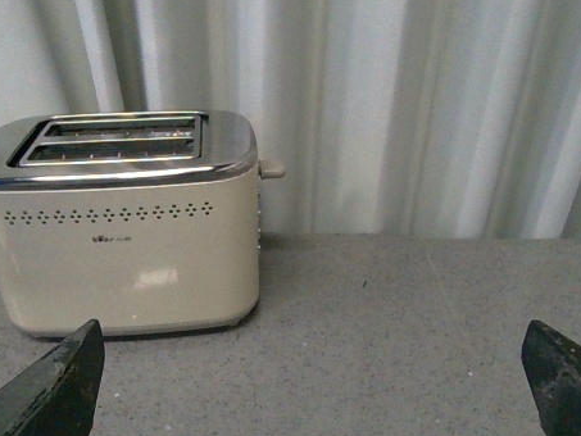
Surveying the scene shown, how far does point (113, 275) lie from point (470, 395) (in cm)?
32.6

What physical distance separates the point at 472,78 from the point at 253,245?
1.083ft

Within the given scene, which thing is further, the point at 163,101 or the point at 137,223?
the point at 163,101

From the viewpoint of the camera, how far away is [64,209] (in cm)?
40.3

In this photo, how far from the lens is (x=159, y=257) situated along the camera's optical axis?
1.433ft

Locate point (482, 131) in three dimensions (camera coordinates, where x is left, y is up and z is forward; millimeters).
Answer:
(-224, 101, 610)

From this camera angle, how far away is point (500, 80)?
576 millimetres

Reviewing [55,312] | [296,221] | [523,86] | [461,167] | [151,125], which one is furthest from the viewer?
[296,221]

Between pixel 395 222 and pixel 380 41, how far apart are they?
246 millimetres

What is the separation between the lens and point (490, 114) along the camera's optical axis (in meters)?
0.598

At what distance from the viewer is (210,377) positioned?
0.454 meters

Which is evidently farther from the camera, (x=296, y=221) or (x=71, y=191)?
(x=296, y=221)

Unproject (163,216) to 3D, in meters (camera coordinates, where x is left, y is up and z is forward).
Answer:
(0.105, 0.002, 0.417)

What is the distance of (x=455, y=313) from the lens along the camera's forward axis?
1.777 ft

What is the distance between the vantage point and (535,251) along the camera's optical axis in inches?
25.56

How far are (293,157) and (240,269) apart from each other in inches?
9.35

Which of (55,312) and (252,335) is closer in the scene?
(55,312)

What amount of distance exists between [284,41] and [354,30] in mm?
80

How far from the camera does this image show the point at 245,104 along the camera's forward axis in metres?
0.611

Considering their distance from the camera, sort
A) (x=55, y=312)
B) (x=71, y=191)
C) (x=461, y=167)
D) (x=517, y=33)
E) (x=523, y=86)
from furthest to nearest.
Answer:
1. (x=461, y=167)
2. (x=523, y=86)
3. (x=517, y=33)
4. (x=55, y=312)
5. (x=71, y=191)

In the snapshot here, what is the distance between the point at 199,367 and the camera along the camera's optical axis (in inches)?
18.28

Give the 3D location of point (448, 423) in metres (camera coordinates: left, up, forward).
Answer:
(-0.128, -0.168, 0.420)

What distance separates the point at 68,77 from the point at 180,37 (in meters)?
0.141
